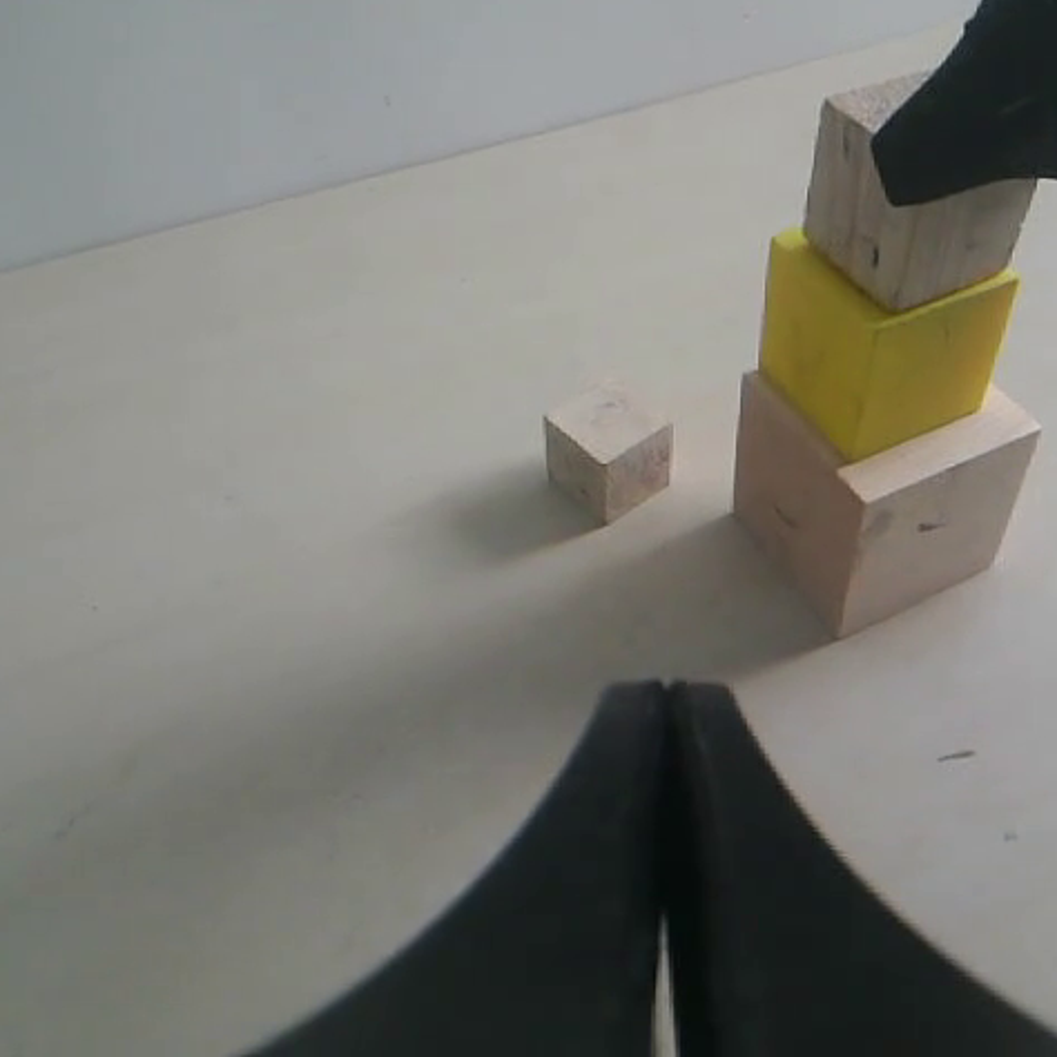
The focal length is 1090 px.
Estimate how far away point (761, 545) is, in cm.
46.2
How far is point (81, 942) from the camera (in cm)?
34.9
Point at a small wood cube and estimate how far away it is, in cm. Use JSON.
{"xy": [607, 444], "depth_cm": 45.1}
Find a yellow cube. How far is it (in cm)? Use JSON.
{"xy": [875, 375], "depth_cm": 35.8}
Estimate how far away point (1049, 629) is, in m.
0.44
